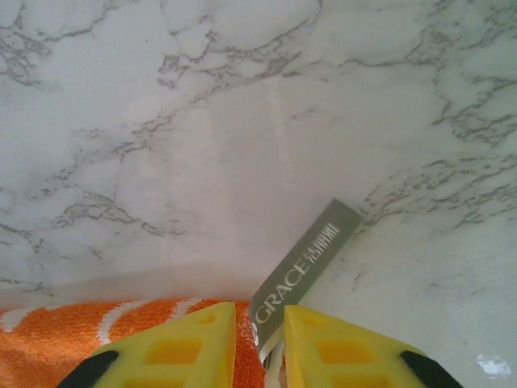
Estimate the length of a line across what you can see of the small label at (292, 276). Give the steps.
Actual size ~ 1.2 cm
Edges: (277, 266), (308, 287)
Size in pixels = sqrt((308 - 277)**2 + (287 - 266)**2) = 37 px
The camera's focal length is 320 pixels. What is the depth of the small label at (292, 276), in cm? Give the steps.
Distance from the camera = focal length * actual size / size in pixels = 320 * 1.2 / 37 = 10.4 cm
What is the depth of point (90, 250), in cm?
14.2
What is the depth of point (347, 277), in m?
0.113
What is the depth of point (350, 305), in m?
0.115
